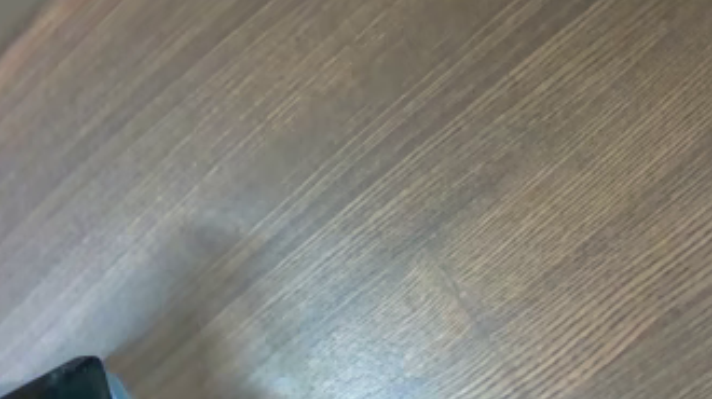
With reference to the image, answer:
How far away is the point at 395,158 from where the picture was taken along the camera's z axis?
0.377 meters

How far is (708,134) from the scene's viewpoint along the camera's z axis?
0.310 meters

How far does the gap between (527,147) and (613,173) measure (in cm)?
4.5

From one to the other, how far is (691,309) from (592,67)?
126 millimetres

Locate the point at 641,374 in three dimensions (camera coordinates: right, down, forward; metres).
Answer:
(0.136, 0.084, 0.324)

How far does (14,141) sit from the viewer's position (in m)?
0.487

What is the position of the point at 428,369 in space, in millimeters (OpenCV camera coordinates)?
(39, 88, 369)

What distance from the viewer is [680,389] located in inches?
12.46

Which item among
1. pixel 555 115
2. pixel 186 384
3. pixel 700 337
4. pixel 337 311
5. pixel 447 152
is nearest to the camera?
pixel 700 337

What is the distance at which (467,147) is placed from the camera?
14.18 inches

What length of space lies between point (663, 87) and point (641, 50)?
0.021 m

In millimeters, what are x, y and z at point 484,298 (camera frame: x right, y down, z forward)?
(66, 50, 356)

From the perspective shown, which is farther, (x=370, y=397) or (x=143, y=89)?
(x=143, y=89)

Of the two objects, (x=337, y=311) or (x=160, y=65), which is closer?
(x=337, y=311)

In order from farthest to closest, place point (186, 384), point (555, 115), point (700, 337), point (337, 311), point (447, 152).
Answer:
point (186, 384) > point (337, 311) > point (447, 152) > point (555, 115) > point (700, 337)

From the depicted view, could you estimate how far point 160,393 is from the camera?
1.434 feet

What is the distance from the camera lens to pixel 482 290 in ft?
1.170

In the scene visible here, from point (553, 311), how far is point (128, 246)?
25.6 centimetres

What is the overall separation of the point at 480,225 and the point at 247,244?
137 millimetres

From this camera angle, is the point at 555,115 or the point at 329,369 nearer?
the point at 555,115

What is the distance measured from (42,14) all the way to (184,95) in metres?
0.126

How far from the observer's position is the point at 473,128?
0.359 meters

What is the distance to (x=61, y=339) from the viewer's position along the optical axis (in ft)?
1.534
